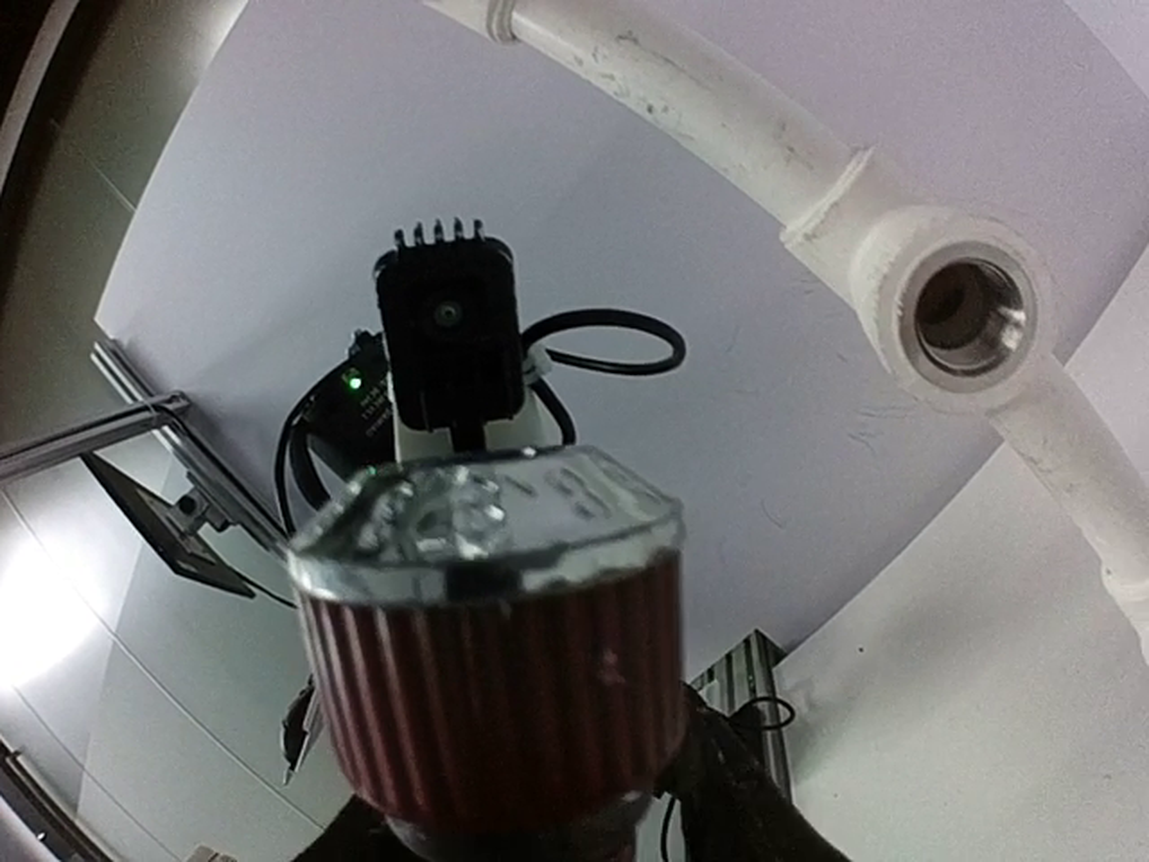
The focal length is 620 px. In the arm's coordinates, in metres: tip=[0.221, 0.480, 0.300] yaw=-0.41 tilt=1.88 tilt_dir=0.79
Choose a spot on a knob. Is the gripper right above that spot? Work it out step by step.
Knob: pixel (492, 667)
Where the gripper would land: below the picture
Gap right in the picture ≈ 0.015 m
Gap up in the picture ≈ -0.038 m, after correcting for the viewing angle (in raw pixels, the point is above the landing spot)
Picture right, in the arm's axes = (cos(yaw), sin(yaw)) = (cos(-0.41), sin(-0.41)) = (0.917, -0.399)
Picture up, in the arm's axes = (-sin(yaw), cos(yaw)) = (0.399, 0.917)
Move = gap right × picture right + gap up × picture up = 0.015 × (0.917, -0.399) + (-0.038) × (0.399, 0.917) = (-0.001, -0.041) m
Goal = tip + move = (0.221, 0.480) + (-0.001, -0.041) = (0.220, 0.439) m
Distance to move = √((-0.001)² + (-0.041)²) = 0.041 m
Lined up (within 0.02 m)? 0.041 ≥ 0.02, so no
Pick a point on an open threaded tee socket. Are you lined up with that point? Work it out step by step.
Open threaded tee socket: pixel (970, 311)
Where the gripper would land: below the picture
Gap right in the picture ≈ 0.107 m
Gap up in the picture ≈ 0.006 m
Picture right, in the arm's axes = (cos(yaw), sin(yaw)) = (cos(-0.41), sin(-0.41)) = (0.917, -0.399)
Picture up, in the arm's axes = (-sin(yaw), cos(yaw)) = (0.399, 0.917)
Move = gap right × picture right + gap up × picture up = 0.107 × (0.917, -0.399) + 0.006 × (0.399, 0.917) = (0.101, -0.037) m
Goal = tip + move = (0.221, 0.480) + (0.101, -0.037) = (0.322, 0.443) m
Distance to move = √(0.101² + (-0.037)²) = 0.108 m
Lined up (within 0.02 m)? 0.108 ≥ 0.02, so no
